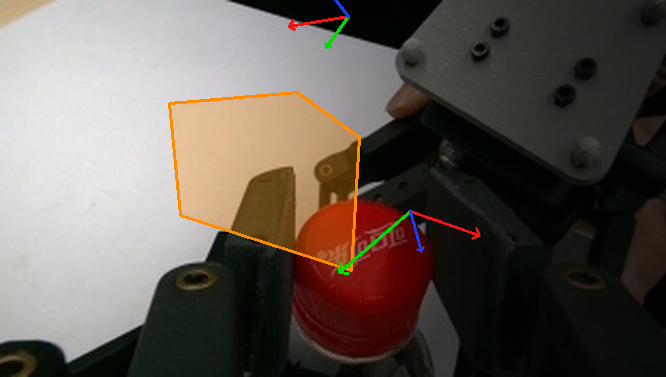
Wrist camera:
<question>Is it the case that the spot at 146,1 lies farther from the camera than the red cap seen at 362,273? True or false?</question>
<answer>true</answer>
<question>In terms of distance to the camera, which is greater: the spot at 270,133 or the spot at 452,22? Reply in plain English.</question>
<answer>Between the spot at 452,22 and the spot at 270,133, the one that lies farther from the camera is the spot at 270,133.</answer>
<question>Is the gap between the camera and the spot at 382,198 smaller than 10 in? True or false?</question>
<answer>true</answer>
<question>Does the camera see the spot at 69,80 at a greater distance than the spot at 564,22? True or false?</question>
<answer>true</answer>
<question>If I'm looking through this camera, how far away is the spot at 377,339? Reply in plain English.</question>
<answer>The spot at 377,339 lies at roughly 3.7 in from the camera.</answer>
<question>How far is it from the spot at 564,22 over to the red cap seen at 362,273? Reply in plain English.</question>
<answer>In the real scene, the spot at 564,22 and the red cap seen at 362,273 are separated by 3.3 in, point to point.</answer>
